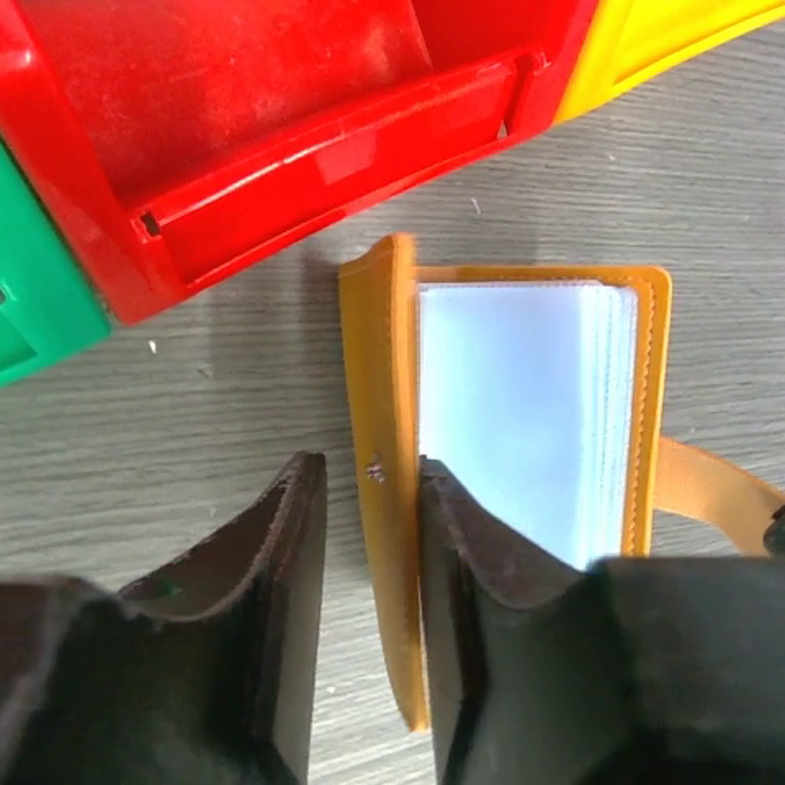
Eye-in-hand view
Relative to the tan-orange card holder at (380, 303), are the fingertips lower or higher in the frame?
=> lower
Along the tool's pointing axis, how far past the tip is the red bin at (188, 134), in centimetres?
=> 7.1 cm
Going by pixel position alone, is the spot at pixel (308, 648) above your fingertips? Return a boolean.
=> false
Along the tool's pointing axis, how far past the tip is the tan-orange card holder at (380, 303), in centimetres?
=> 2.4 cm
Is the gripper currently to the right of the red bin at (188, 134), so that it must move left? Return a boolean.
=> true
